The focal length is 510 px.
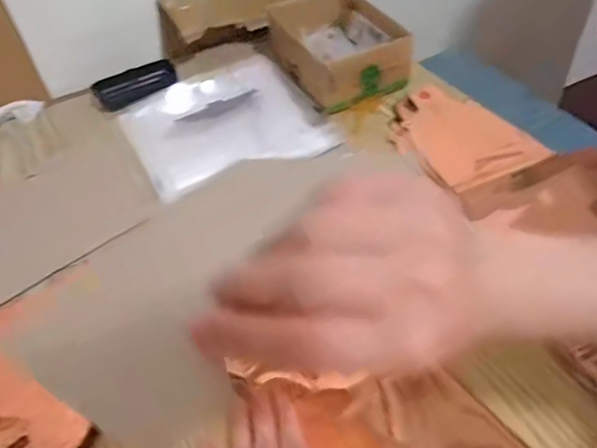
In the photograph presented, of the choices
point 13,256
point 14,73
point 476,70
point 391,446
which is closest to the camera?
point 391,446

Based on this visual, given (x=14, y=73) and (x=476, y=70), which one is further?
(x=476, y=70)

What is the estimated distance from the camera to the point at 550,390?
0.38 metres

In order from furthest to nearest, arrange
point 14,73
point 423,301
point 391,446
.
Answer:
point 14,73 → point 391,446 → point 423,301

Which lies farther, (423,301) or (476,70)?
(476,70)

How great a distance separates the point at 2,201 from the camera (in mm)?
574

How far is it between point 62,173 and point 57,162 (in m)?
0.02

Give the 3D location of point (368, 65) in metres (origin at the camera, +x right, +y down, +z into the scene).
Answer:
(0.085, -0.191, 0.602)

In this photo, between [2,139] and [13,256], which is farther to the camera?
[2,139]

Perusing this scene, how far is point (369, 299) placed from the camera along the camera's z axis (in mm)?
160

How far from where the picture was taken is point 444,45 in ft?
4.93

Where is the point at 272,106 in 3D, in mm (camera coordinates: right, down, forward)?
(-32, -145, 620)

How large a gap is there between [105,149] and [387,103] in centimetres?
35.4

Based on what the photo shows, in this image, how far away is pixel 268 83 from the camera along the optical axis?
64.6 centimetres

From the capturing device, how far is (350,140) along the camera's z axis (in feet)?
1.95

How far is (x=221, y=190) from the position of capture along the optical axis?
44.8cm

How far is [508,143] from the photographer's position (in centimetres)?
55.0

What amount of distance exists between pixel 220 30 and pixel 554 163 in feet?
1.63

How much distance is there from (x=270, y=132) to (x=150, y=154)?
0.14 m

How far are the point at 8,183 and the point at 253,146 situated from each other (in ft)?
0.95

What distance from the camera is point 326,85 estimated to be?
23.61 inches

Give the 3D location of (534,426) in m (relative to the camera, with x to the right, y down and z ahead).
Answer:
(0.171, 0.146, 0.366)

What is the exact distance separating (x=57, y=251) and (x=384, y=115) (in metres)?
0.40
